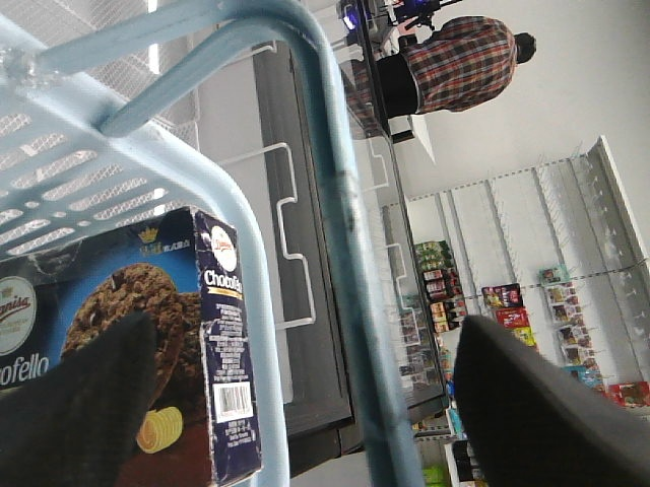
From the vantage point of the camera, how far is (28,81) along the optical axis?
0.575ft

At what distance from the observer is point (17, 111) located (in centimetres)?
18.8

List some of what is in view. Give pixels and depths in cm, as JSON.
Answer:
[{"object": "navy cookie box", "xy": [218, 334], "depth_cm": 22.2}, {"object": "basket", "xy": [122, 162], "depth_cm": 23.3}]

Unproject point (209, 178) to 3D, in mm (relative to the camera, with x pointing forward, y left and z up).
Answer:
(270, 55, 24)

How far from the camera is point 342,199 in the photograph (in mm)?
114

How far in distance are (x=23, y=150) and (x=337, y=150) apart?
158mm

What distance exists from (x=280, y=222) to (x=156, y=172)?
62.6 centimetres

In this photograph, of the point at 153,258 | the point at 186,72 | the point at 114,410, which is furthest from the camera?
the point at 153,258

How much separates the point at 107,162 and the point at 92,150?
1.1 cm

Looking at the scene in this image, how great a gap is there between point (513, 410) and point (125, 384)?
69 mm

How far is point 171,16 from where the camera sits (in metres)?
0.159

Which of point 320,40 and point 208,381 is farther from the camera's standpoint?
point 208,381

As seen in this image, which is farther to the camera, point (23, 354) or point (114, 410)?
point (23, 354)

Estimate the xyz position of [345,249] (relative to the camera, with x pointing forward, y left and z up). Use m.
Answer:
(0.110, -0.007, -0.006)

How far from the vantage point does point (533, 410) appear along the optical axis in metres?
0.081

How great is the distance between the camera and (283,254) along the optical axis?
0.844 meters

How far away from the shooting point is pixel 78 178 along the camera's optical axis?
0.237 m

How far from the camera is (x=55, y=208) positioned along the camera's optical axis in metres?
0.257
